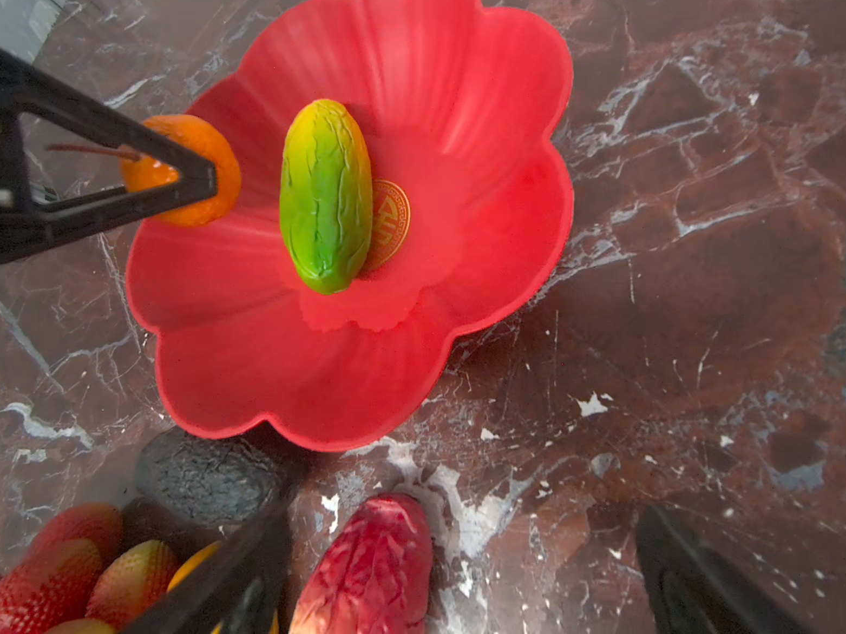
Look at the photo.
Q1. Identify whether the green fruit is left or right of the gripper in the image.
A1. Left.

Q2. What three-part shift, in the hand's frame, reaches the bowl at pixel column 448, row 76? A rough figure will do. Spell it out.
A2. Zero centimetres to the left, then eleven centimetres up, then nineteen centimetres forward.

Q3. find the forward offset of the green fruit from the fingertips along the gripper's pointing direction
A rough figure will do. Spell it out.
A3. Fourteen centimetres.

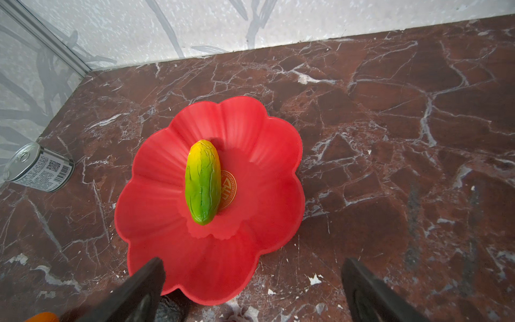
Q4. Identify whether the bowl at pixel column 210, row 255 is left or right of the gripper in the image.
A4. Left.

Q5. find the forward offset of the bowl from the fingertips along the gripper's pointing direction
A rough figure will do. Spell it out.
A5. Nine centimetres.

